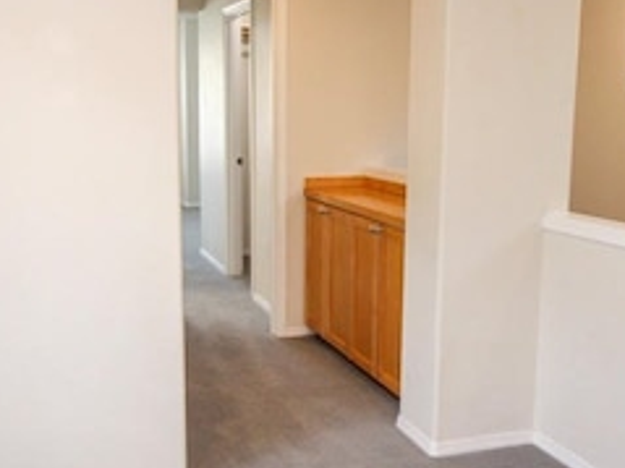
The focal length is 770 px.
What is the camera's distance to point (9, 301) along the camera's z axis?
252 centimetres

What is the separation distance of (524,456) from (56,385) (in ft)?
6.21

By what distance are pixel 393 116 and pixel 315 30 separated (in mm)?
733

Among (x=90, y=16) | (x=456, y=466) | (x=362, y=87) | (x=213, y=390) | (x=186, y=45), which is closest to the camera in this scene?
(x=90, y=16)

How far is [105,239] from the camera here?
2598 mm

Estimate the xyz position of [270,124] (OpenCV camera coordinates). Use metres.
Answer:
(-0.27, -0.69, 4.81)

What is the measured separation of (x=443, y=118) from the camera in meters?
3.02

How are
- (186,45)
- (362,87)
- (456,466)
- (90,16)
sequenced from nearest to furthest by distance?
(90,16) → (456,466) → (362,87) → (186,45)

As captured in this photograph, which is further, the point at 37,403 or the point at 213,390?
the point at 213,390

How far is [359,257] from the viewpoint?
4061 mm

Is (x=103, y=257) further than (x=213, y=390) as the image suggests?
No

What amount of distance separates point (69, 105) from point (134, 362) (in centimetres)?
91

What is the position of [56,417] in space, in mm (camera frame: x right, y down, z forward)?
(-893, 633, 2634)

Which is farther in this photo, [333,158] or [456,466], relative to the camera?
[333,158]

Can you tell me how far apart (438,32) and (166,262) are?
138 centimetres

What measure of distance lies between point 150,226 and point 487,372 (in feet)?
5.07

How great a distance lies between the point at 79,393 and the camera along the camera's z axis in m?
2.65

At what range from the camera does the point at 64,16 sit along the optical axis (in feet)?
8.01

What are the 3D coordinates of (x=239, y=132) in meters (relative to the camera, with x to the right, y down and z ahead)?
(-0.60, -0.83, 6.22)

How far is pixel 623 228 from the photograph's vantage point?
2.89 meters

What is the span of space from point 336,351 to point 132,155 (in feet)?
7.44

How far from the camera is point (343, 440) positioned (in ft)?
10.9

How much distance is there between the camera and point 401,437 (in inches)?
132
